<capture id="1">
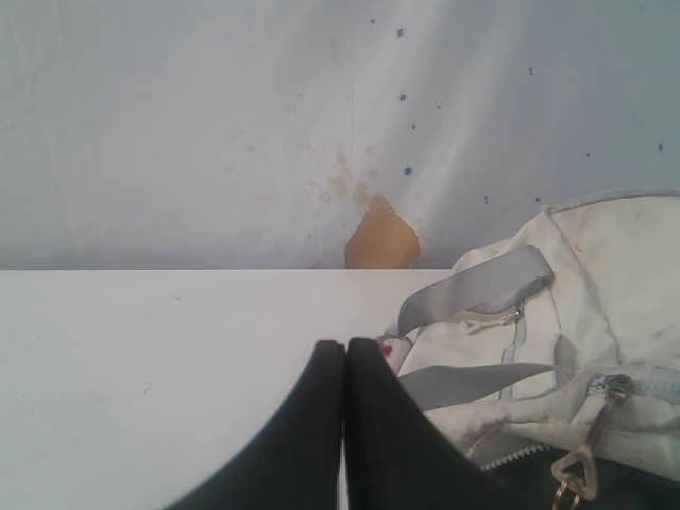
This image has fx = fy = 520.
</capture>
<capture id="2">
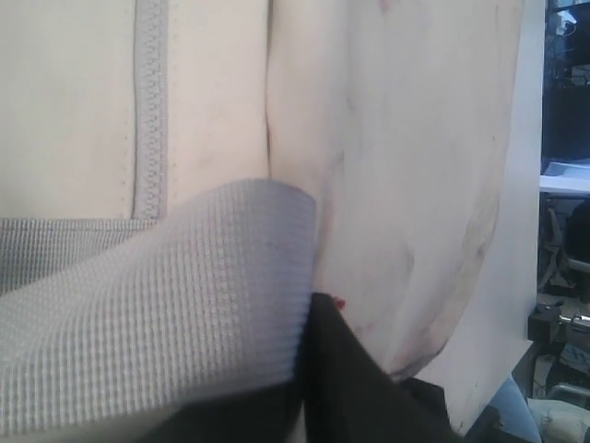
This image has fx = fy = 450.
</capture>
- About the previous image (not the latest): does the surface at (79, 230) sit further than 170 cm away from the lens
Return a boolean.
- False
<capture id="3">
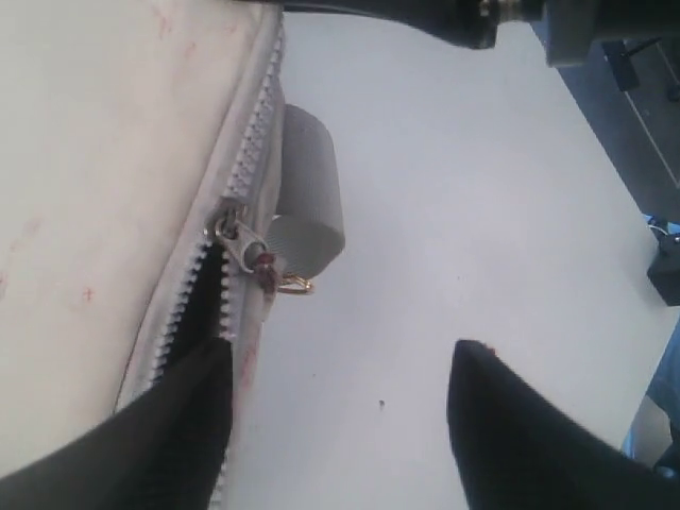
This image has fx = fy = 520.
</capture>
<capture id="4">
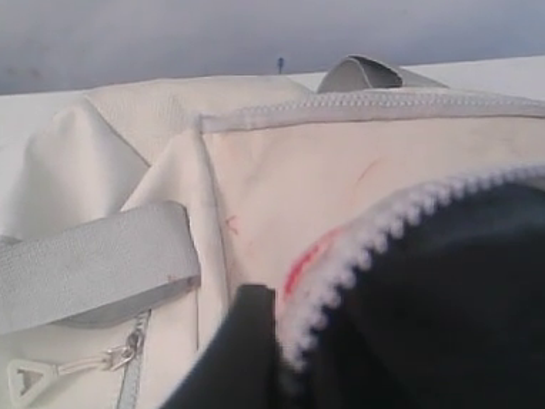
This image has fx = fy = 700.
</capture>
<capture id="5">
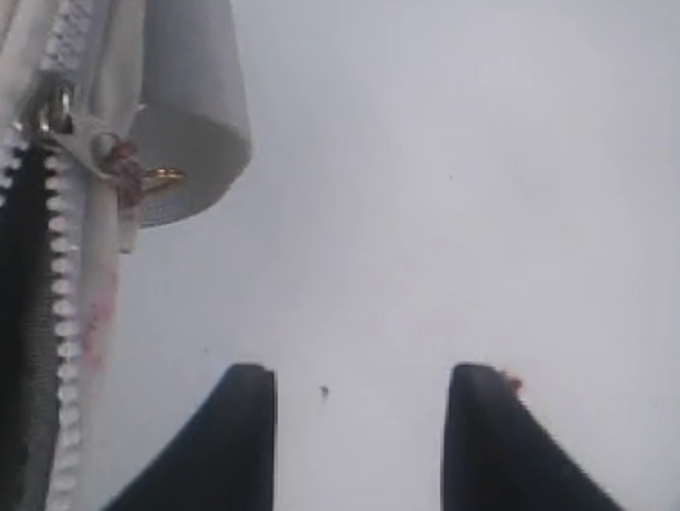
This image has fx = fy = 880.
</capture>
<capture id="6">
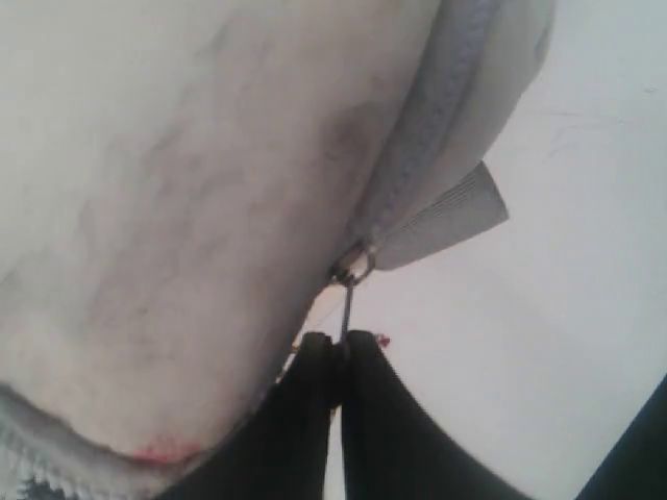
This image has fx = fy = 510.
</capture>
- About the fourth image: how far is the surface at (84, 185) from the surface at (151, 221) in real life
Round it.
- Approximately 6 cm
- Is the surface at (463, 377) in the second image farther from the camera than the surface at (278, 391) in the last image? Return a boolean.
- True
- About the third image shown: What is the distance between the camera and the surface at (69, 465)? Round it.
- Approximately 7 cm
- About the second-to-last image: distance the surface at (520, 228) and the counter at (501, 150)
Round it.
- Approximately 4 cm
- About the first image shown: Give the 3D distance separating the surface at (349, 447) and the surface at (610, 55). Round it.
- Approximately 74 cm
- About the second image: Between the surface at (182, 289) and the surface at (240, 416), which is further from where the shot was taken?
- The surface at (182, 289)
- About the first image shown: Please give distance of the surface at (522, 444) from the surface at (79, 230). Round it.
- Approximately 76 cm
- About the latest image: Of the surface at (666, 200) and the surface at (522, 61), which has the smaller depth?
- The surface at (522, 61)
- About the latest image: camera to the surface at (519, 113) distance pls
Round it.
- Approximately 28 cm
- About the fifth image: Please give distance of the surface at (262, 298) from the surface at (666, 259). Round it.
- Approximately 24 cm
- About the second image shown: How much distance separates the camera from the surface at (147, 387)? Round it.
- Approximately 8 cm
